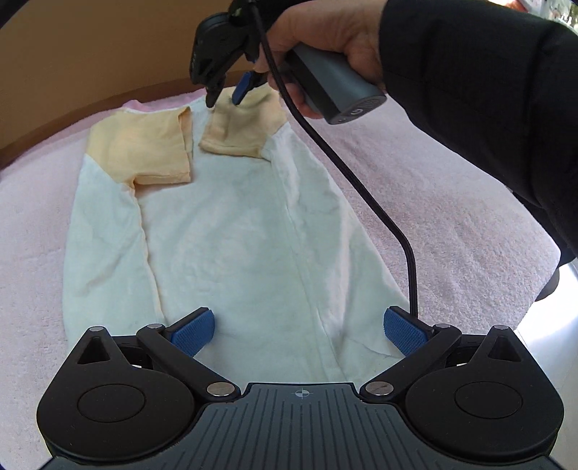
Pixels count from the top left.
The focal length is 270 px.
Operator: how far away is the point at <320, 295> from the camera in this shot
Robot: ~173 mm
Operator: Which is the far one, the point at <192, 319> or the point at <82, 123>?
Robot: the point at <82, 123>
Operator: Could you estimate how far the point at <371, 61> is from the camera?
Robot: ~126 mm
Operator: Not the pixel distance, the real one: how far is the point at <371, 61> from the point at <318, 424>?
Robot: ~166 mm
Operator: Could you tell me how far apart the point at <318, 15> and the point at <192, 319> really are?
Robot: ~182 mm
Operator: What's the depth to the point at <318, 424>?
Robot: ~49 mm
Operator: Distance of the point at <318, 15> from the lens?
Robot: ~119 mm
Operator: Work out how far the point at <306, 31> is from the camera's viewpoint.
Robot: ~131 mm
